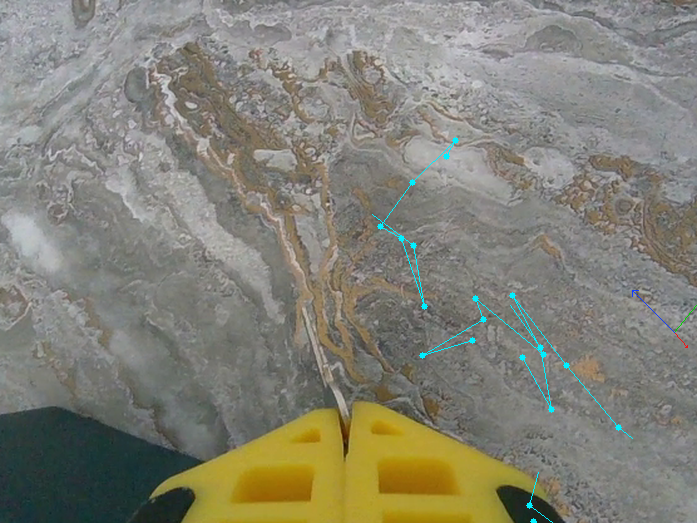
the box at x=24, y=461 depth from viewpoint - 12 centimetres
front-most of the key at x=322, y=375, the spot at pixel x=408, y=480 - The spot at pixel x=408, y=480
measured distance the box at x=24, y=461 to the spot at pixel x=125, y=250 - 8 centimetres
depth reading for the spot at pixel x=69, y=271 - 18 centimetres
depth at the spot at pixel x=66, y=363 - 17 centimetres
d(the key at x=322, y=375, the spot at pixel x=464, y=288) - 5 centimetres
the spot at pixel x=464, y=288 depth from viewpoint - 16 centimetres
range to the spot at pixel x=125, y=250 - 18 centimetres
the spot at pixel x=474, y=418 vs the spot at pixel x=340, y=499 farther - The spot at pixel x=474, y=418
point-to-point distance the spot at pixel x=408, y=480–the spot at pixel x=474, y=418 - 8 centimetres
